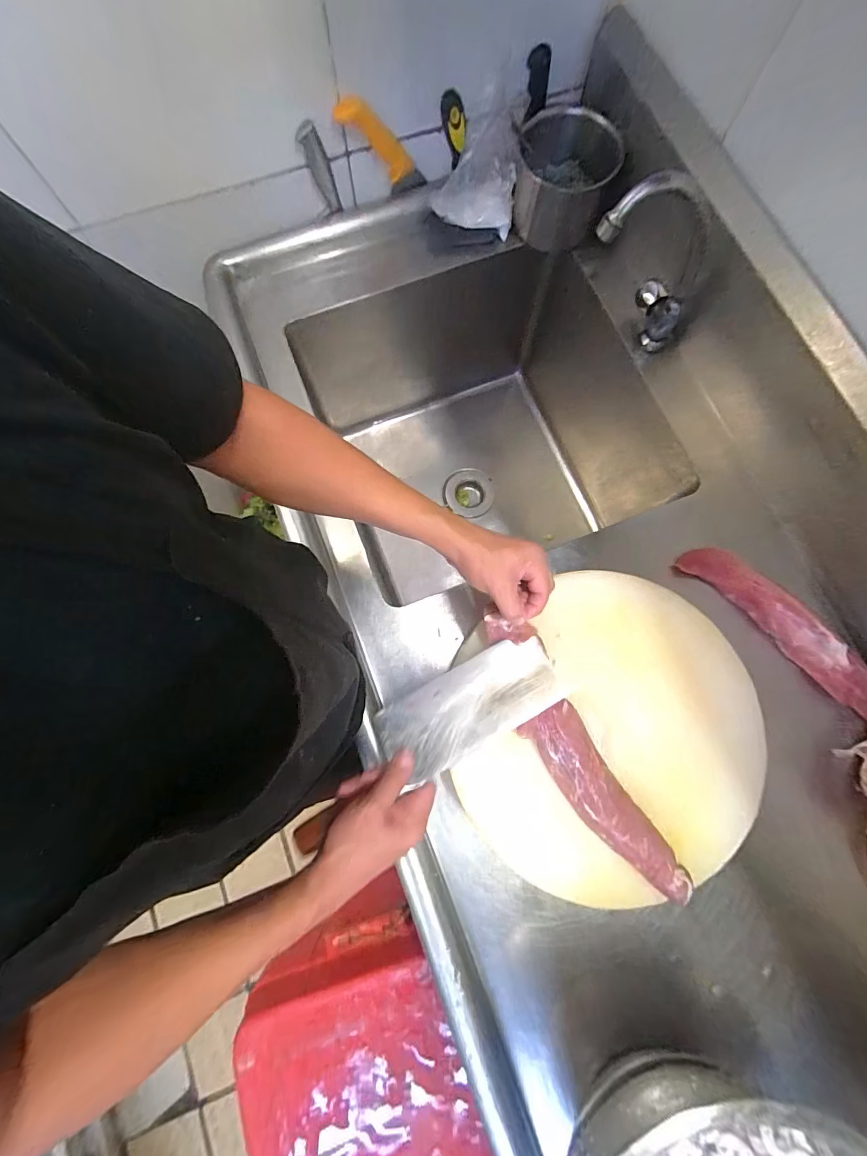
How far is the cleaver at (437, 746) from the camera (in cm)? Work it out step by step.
Edges: (294, 834), (558, 677)
Physical size ≈ 31.7 cm
Apparent size = √((558 − 294)² + (834 − 677)²) = 307 px
Focal length ≈ 430 px
Distance from the camera = focal length × physical size ÷ apparent size = 430 × 31.7 ÷ 307 = 44.4 cm
